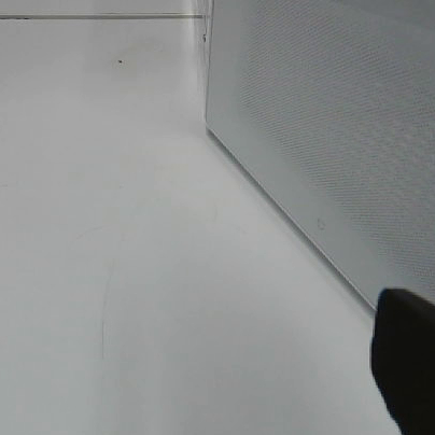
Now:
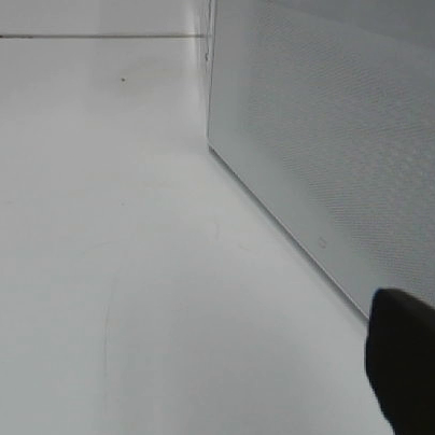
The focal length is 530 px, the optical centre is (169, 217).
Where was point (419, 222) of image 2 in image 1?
[418, 202]
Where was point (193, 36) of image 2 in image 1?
[191, 16]
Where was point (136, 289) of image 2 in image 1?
[133, 271]
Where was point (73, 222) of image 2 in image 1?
[70, 205]
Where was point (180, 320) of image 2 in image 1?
[178, 302]
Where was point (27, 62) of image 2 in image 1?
[23, 45]
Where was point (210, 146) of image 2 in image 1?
[208, 129]
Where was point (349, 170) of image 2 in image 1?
[348, 150]
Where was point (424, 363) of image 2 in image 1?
on the gripper
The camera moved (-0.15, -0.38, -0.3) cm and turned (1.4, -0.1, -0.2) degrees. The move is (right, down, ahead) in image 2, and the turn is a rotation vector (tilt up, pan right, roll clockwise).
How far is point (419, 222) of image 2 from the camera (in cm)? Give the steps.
In image 1: (418, 202)
Lens distortion: small
Corrected for the turn = (418, 202) rotated by (-1.4, 0.1, 0.2) degrees = (419, 216)
Parallax in y = 216 − 222 = -6 px, too small to triangulate
Depth ≈ 32.1 cm
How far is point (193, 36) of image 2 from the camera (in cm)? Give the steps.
In image 1: (191, 16)
Lens distortion: small
Corrected for the turn = (191, 16) rotated by (-1.4, 0.1, 0.2) degrees = (192, 31)
Parallax in y = 31 − 36 = -5 px, too small to triangulate
Depth ≈ 71.3 cm
